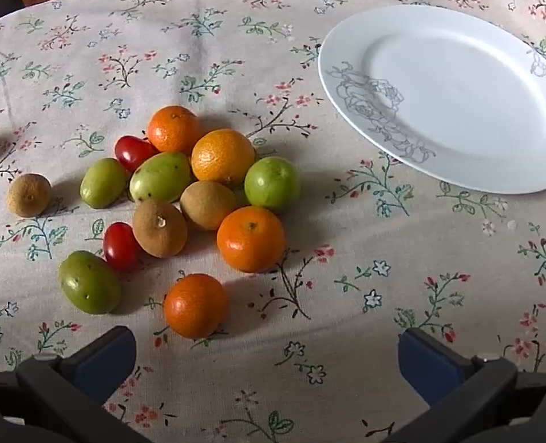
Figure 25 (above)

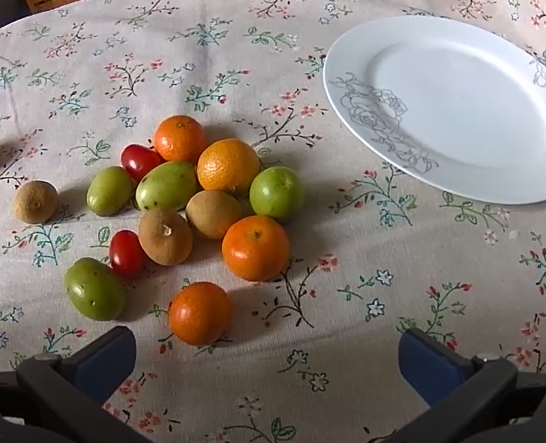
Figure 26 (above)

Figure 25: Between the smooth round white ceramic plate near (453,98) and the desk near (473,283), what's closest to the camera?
The desk.
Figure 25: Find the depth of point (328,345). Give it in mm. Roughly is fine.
~192 millimeters.
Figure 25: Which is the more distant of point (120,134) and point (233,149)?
Point (120,134).
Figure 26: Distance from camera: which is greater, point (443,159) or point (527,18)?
Point (527,18).
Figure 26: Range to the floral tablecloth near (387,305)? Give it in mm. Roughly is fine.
~206 millimeters.
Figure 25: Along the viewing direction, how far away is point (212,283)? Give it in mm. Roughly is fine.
~187 millimeters.
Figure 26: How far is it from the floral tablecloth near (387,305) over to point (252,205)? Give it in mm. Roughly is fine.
~87 millimeters.
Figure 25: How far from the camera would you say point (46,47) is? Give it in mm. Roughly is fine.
~339 millimeters.
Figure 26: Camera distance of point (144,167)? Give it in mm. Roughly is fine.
~244 millimeters.
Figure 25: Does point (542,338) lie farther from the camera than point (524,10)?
No.
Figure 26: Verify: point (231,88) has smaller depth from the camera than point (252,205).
No.
